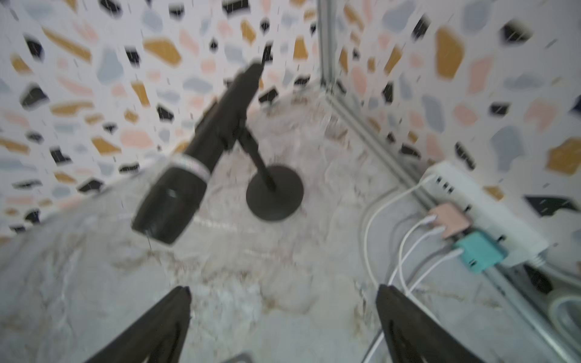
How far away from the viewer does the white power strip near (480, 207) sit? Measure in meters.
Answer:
roughly 0.288 metres
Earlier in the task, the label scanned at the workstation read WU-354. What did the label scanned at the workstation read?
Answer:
The label read WU-354.
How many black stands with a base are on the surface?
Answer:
There is one black stand.
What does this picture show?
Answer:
A blurry view of a marble-patterned surface with a black hair-dryer-like cylinder on a stand, a white power strip with plugs and cables, and speckled terrazzo-style walls behind.
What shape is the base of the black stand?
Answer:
The base is round.
